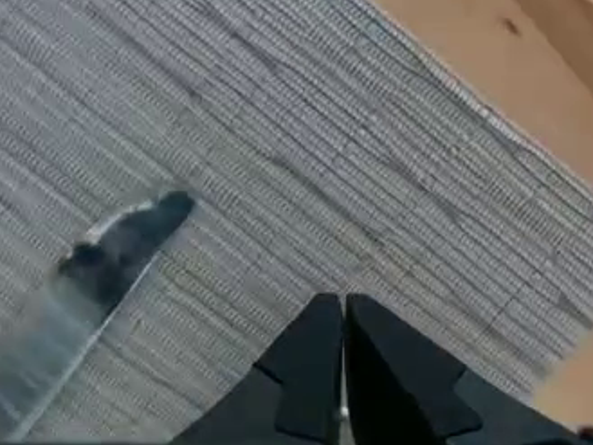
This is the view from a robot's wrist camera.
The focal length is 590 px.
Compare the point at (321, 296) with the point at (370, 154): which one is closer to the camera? The point at (321, 296)
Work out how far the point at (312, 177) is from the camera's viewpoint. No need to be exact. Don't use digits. Six inches
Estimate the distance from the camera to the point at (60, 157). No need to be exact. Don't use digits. Six inches
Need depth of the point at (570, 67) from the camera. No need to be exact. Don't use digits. Five inches
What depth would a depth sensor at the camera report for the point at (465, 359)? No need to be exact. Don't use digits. Six inches
